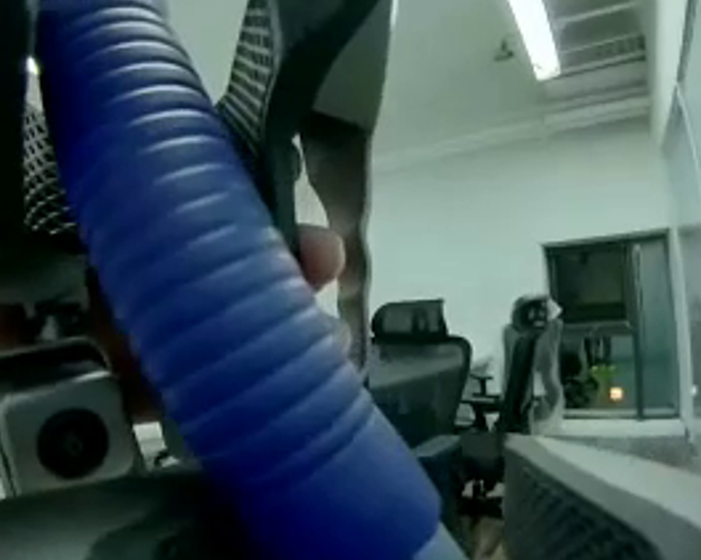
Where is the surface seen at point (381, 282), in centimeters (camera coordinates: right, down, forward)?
(38.7, 3.8, 511.6)

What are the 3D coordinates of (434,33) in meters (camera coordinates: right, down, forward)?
(0.768, -2.390, 3.403)

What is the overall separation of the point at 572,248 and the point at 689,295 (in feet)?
4.44

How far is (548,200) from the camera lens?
3880mm

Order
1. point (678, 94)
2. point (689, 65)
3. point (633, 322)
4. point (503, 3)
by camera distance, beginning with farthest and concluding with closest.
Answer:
point (633, 322), point (503, 3), point (678, 94), point (689, 65)

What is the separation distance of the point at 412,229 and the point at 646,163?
8.989ft

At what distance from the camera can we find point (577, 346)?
3.92 meters

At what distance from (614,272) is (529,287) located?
92.9cm

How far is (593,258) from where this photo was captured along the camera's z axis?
378.3 cm

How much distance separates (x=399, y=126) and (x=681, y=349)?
4157mm

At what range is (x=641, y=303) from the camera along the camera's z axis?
352.2 centimetres

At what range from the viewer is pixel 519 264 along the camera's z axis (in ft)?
13.39

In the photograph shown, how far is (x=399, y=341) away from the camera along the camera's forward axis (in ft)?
5.99

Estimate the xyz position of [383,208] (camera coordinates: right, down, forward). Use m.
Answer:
(0.421, -0.923, 5.095)

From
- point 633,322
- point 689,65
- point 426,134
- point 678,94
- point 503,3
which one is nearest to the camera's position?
point 689,65

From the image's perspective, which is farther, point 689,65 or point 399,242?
point 399,242

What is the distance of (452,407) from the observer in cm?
156.0

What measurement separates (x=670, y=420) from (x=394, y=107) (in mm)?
4679

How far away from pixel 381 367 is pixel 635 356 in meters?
3.33

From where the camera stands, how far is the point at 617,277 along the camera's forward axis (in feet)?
11.98

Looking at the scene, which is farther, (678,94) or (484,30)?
(484,30)

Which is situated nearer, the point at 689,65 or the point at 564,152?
the point at 689,65

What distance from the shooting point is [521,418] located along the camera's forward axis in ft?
6.16
